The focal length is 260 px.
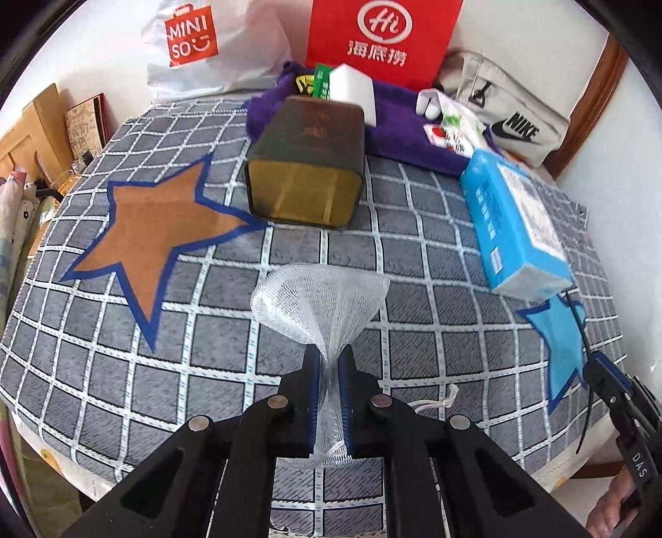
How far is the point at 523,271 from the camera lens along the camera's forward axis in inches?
6.29

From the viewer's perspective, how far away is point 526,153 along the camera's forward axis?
0.37 m

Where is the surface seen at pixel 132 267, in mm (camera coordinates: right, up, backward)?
(-153, 16, -157)

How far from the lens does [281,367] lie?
147 millimetres

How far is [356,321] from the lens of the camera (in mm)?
128

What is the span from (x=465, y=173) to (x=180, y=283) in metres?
0.31

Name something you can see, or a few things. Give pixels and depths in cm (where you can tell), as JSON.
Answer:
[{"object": "brown star", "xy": [157, 232], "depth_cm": 17.3}, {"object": "white foam mesh sleeve", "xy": [321, 306]}, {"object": "white plastic bag", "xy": [199, 46]}, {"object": "dark tin box", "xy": [306, 166], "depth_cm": 14.6}]

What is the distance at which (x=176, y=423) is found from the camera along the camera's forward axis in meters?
0.12

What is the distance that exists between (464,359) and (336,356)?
4.45 inches

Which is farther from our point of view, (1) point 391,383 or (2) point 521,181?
(2) point 521,181

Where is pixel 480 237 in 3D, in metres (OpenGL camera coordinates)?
(0.156, 0.051, -0.221)

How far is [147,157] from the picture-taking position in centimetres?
21.5

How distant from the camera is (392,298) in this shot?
18.0cm

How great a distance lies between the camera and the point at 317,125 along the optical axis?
0.546 feet

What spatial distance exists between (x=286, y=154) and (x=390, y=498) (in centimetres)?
17.4

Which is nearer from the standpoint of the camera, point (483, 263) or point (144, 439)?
point (144, 439)

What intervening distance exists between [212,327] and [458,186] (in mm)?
299
